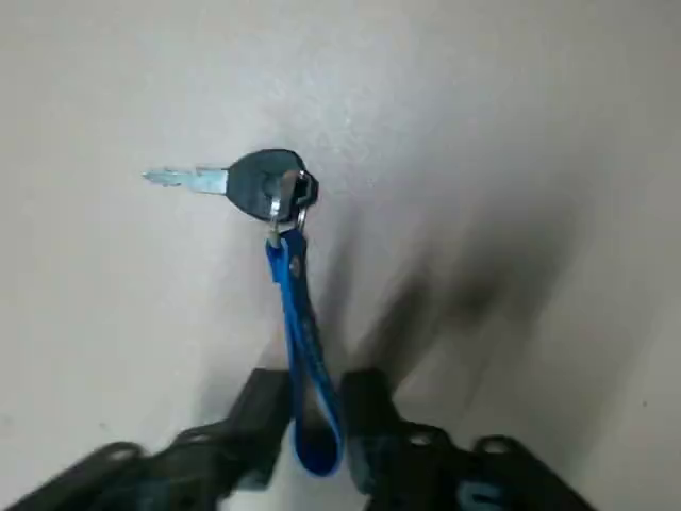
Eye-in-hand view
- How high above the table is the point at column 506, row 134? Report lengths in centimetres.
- 0.0cm
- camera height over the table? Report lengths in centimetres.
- 16.1cm
